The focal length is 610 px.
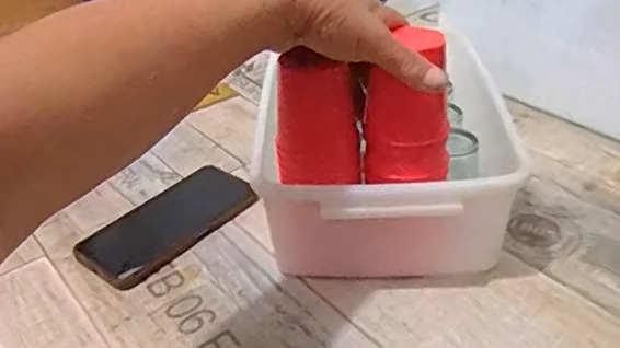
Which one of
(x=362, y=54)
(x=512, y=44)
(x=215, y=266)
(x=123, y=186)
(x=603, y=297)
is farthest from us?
(x=512, y=44)

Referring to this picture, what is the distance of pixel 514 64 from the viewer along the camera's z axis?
2.415 ft

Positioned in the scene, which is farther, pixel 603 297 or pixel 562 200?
pixel 562 200

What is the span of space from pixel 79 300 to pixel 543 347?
35.9cm

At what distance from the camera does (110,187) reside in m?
0.623

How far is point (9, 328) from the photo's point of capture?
478 millimetres

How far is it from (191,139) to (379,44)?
14.64 inches

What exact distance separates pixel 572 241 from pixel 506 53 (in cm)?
29.3

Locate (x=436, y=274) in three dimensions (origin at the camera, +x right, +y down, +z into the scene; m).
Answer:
(0.103, 0.081, 0.498)

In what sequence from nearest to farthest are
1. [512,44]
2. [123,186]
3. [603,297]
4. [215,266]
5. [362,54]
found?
[362,54], [603,297], [215,266], [123,186], [512,44]

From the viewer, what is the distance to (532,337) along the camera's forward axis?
1.443ft

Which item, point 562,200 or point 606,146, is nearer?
point 562,200

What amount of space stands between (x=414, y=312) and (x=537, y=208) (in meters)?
0.177

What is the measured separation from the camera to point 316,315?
0.472 metres

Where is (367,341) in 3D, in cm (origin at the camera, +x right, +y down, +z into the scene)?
(4.2, 12.3, 44.9)

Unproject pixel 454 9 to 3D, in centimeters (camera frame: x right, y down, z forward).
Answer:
(17.8, -20.3, 75.7)

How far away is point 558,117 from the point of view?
0.705 metres

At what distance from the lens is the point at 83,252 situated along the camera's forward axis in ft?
1.764

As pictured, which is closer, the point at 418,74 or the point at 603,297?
the point at 418,74

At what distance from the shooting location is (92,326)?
1.560ft

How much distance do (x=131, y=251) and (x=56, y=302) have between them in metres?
0.074

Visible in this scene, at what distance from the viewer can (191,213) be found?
573 mm

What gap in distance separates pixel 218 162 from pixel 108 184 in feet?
0.378
